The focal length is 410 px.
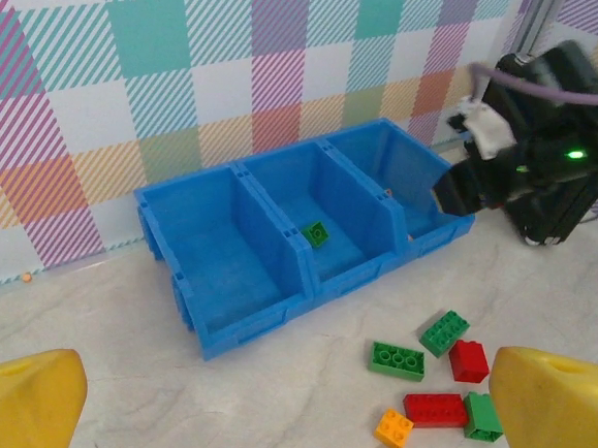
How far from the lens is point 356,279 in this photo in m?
0.562

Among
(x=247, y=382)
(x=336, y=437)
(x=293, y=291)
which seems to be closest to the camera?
(x=336, y=437)

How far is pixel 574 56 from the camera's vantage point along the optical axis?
372 mm

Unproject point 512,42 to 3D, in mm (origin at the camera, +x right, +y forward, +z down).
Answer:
(435, 829, -369)

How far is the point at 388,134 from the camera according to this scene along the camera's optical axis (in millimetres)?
735

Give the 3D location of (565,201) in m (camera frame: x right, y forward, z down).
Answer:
(0.393, 0.607, -0.033)

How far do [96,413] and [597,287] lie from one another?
725 millimetres

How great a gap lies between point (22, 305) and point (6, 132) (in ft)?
0.771

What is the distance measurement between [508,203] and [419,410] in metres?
0.433

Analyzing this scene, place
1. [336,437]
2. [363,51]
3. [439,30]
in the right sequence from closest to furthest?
[336,437]
[363,51]
[439,30]

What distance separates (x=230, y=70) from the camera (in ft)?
1.823

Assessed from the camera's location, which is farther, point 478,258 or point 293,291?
point 478,258

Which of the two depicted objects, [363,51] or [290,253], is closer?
[290,253]

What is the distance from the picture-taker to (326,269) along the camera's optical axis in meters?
0.618

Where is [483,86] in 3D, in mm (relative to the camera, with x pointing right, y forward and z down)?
(392, 865, -293)

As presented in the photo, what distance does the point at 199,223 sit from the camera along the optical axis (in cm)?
63.4

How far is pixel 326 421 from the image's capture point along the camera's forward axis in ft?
1.521

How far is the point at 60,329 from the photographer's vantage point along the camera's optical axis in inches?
20.33

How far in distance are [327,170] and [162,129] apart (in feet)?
0.859

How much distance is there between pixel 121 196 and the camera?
59.1 centimetres

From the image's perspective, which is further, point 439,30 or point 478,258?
point 439,30

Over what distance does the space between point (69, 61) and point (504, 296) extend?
65.9 cm

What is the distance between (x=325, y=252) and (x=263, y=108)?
0.798 feet
